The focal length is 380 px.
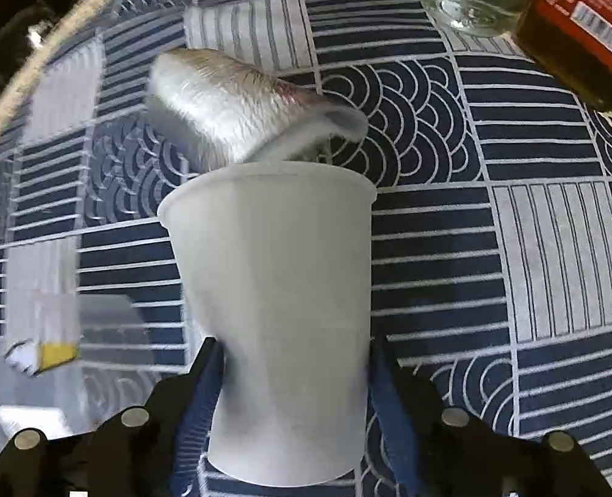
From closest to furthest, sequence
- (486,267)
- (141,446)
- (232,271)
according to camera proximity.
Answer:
(141,446)
(232,271)
(486,267)

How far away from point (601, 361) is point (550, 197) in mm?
84

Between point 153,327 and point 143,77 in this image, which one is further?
point 143,77

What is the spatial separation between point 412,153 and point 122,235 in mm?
152

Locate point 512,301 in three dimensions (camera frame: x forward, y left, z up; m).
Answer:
(0.147, -0.091, -0.023)

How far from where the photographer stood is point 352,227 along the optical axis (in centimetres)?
10.3

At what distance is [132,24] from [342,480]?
12.33 inches

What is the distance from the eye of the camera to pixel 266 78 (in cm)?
13.1

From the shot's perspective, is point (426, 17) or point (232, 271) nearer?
point (232, 271)

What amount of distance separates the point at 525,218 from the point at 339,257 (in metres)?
0.109

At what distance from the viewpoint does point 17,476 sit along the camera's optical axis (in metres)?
0.046

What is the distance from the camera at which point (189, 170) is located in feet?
0.605

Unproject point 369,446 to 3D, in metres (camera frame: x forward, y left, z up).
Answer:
(0.143, -0.028, -0.084)

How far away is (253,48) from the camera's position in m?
0.193

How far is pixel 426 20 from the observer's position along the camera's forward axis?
18.1 cm

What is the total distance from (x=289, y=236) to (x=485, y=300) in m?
0.103

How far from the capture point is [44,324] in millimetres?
181

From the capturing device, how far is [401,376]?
0.090m

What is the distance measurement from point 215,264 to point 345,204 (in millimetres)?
38

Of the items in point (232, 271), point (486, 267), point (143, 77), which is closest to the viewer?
point (232, 271)

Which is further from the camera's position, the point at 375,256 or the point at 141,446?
the point at 375,256

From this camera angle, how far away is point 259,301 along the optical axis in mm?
91

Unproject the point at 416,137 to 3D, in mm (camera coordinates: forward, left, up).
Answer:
(168, -53, 53)
